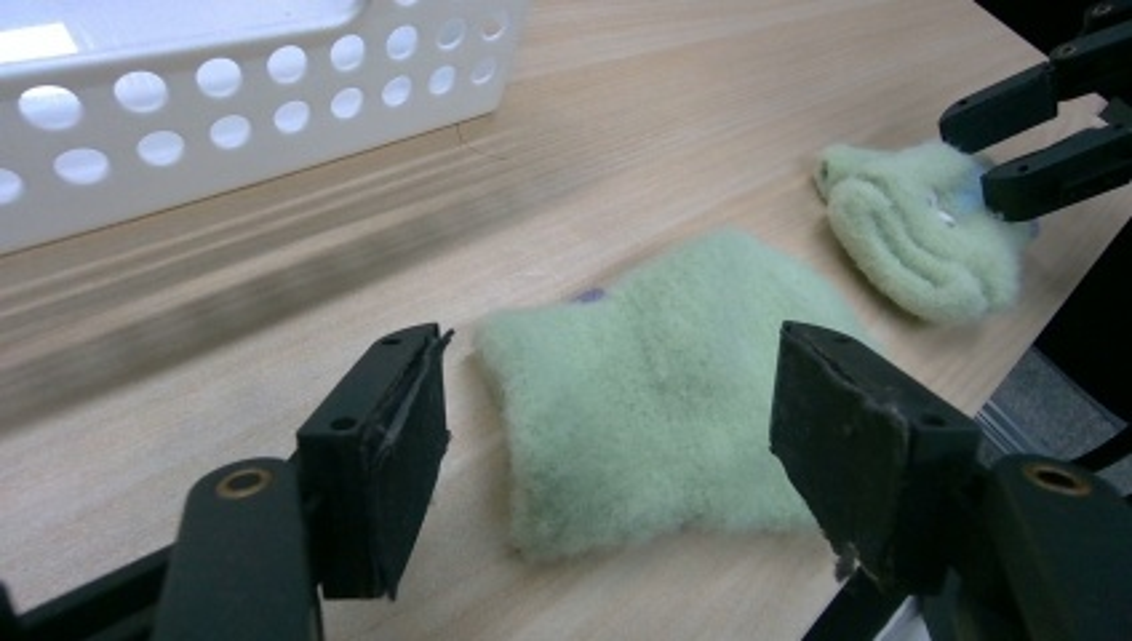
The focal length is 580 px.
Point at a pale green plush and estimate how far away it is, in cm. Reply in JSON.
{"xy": [631, 375], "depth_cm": 14.1}
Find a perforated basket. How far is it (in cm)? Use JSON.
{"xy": [177, 100], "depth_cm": 12.0}
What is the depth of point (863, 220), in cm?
20.0
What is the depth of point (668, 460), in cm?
13.3
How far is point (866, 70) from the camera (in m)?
0.315
